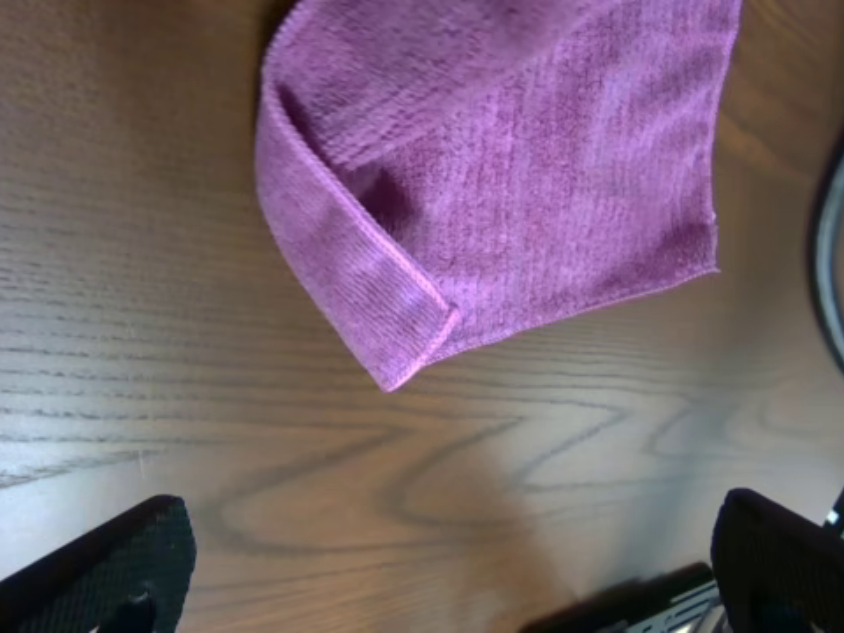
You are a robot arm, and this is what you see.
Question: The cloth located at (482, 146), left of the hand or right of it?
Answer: right

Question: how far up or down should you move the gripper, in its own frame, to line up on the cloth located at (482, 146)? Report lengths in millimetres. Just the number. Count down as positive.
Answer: -30

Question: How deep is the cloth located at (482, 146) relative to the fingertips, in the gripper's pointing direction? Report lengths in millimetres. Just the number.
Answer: 184

